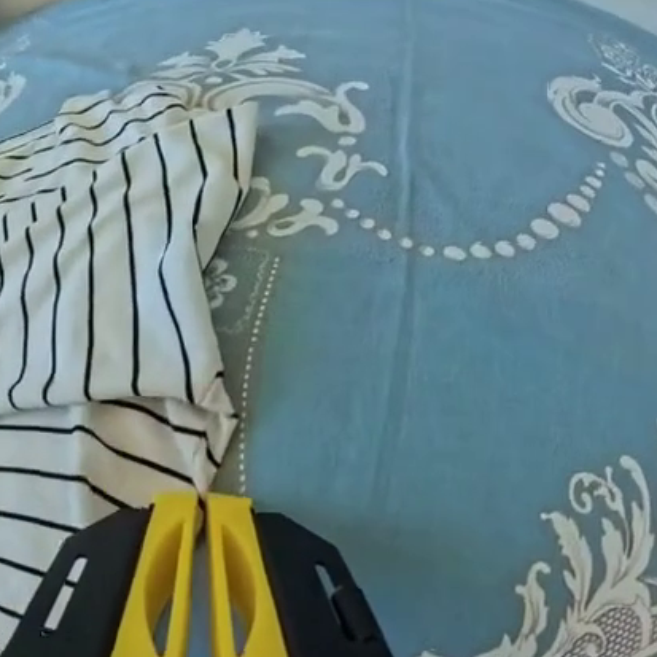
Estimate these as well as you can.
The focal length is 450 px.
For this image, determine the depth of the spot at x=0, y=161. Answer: Maybe 39.2 centimetres.
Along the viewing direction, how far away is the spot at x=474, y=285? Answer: It's 27.6 centimetres away.
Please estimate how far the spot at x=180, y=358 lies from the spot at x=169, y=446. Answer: It comes to 4.6 centimetres.
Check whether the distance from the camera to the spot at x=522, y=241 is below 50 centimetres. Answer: yes
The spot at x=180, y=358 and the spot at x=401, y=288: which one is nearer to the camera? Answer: the spot at x=180, y=358
